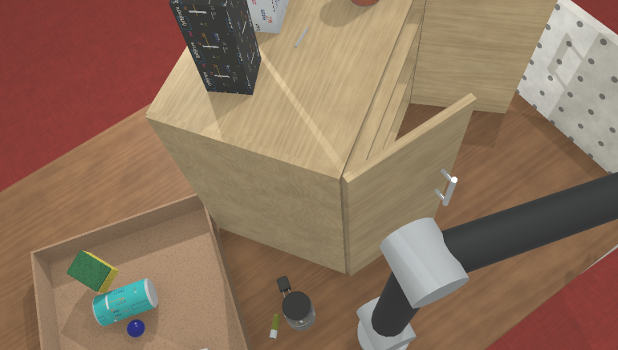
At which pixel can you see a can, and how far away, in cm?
(124, 302), 108.3 cm

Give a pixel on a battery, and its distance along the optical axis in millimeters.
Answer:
(274, 326), 1088 millimeters

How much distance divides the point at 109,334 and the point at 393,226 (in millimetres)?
654

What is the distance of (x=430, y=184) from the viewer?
0.95 metres

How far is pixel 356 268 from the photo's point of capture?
3.648ft

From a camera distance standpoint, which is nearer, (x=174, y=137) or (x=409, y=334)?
(x=174, y=137)

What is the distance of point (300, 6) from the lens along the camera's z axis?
2.840 feet

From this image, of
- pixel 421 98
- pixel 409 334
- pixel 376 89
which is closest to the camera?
pixel 376 89

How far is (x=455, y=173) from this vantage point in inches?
48.26

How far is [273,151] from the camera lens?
745 mm

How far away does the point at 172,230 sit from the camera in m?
1.22

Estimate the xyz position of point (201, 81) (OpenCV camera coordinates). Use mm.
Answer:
(-169, -147, 812)

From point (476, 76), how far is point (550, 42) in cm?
16.3

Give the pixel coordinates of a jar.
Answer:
[298,311]

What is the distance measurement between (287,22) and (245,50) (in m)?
0.15

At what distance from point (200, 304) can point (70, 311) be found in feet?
0.97

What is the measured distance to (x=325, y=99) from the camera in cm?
77.8

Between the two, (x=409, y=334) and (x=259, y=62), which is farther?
(x=409, y=334)

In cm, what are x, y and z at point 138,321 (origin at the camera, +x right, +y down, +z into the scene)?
(-36.2, 31.1, 109.5)

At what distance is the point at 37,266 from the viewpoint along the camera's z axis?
1.14 m

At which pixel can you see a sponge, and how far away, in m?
(92, 271), 1.091 m
